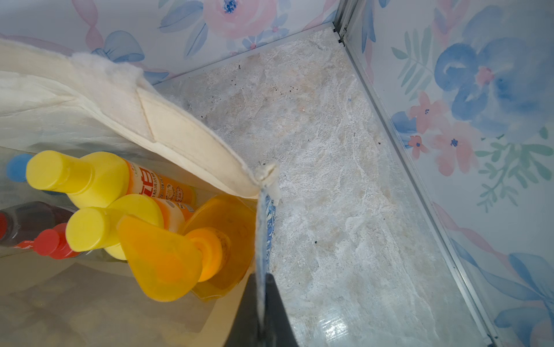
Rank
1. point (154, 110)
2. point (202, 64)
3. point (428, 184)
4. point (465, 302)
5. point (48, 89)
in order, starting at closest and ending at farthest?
point (154, 110), point (48, 89), point (465, 302), point (428, 184), point (202, 64)

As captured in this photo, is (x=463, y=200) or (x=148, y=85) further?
(x=463, y=200)

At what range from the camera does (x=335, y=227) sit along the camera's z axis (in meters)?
0.359

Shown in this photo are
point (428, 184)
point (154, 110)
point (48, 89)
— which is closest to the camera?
point (154, 110)

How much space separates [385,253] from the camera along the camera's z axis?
13.66 inches

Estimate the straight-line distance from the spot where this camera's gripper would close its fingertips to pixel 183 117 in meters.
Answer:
0.088

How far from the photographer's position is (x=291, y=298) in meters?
0.076

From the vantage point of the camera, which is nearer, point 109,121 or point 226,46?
point 109,121

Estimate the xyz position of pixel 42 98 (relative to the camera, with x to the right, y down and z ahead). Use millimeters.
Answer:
(-161, -51, 140)

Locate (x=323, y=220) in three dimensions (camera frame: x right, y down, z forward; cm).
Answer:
(10.9, 8.1, 36.2)

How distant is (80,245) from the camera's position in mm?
138

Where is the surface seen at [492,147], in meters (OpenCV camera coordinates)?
(0.321, -0.034, 0.272)

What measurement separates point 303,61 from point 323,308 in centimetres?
46.0

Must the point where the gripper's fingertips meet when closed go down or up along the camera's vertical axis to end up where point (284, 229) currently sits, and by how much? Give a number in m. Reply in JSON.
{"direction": "down", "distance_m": 0.045}

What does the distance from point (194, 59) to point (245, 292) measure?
47.8cm

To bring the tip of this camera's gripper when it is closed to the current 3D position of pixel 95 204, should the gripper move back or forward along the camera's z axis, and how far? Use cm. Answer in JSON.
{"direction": "forward", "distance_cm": 8.8}

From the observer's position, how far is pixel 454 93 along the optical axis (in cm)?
29.6

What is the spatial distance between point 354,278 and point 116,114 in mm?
390

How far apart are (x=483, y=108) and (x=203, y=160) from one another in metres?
0.382

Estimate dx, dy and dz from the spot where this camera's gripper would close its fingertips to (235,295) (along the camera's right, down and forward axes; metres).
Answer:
(-0.030, 0.062, 0.098)

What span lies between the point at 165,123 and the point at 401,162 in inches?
17.57

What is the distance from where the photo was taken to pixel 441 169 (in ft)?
1.181

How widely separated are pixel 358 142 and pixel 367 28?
0.240 m

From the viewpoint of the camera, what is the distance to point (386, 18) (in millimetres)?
367

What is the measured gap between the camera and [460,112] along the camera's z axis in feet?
0.978

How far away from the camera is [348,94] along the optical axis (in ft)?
1.349

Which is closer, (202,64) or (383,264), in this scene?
(383,264)
